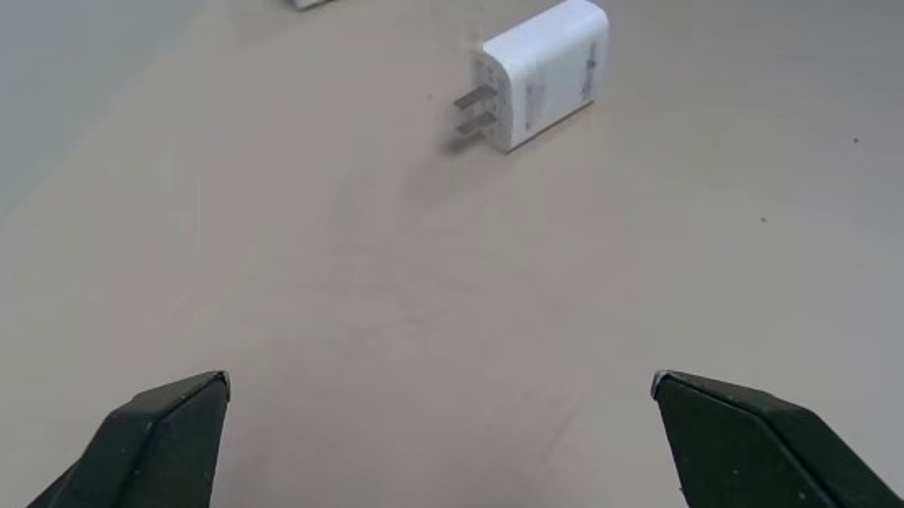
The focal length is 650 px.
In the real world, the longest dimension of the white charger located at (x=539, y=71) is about 54 mm.
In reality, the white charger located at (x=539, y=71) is 36 mm wide.
